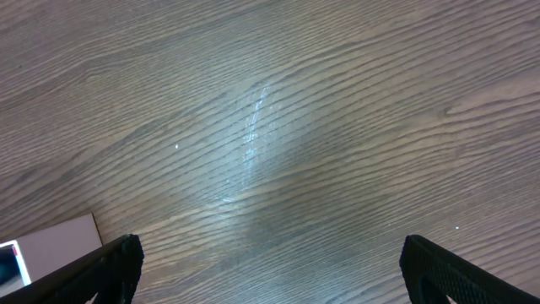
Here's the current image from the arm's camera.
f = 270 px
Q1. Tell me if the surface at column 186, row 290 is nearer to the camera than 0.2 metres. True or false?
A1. False

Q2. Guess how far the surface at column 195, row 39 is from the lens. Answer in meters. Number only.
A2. 0.337

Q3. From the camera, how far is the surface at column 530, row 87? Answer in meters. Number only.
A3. 0.328

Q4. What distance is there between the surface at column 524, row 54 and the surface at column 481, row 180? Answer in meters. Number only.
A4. 0.161

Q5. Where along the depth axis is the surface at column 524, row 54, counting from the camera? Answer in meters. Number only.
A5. 0.329

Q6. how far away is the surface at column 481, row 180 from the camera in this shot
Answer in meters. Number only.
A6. 0.329

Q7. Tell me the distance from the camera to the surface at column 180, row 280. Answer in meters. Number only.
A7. 0.336

